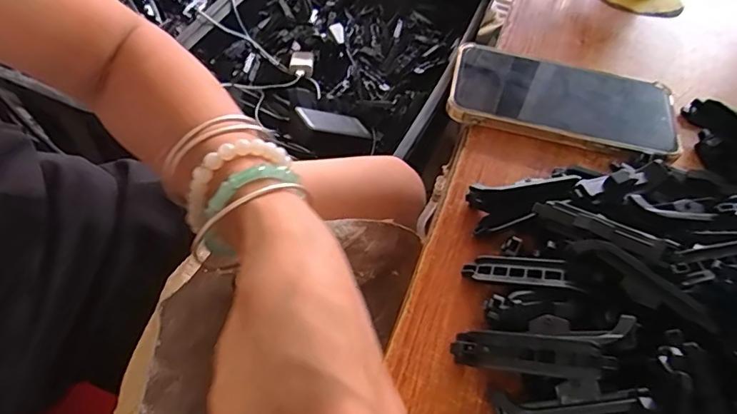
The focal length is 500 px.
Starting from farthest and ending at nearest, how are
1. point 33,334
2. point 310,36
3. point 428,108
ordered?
1. point 310,36
2. point 428,108
3. point 33,334

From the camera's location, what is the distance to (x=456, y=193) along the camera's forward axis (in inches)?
12.87

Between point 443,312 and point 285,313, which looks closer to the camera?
point 285,313

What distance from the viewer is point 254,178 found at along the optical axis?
21.8cm

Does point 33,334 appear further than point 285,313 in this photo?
Yes

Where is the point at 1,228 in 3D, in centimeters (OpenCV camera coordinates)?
(-22.2, 1.3, 30.0)

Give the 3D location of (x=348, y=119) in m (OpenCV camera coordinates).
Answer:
(-0.031, -0.139, 0.788)

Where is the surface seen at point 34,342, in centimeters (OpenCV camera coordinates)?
(-22.6, 9.2, 33.6)

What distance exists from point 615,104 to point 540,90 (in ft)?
0.20

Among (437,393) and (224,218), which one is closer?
(224,218)

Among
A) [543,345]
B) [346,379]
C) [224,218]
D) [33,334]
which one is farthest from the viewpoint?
[33,334]

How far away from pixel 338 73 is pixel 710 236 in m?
0.71

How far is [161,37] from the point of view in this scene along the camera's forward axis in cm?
28.7

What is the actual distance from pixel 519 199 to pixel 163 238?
0.27 m

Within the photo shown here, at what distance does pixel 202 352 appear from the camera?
35.7 centimetres

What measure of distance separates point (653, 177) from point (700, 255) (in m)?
0.08

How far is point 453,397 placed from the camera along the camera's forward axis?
254mm

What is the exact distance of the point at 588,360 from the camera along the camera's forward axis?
23.7 cm

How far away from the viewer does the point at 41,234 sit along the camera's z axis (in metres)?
0.33

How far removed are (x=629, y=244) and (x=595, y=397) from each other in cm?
8.3

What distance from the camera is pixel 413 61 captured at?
0.91 m

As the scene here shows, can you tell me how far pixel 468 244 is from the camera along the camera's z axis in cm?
30.9

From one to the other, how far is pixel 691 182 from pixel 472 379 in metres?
0.21
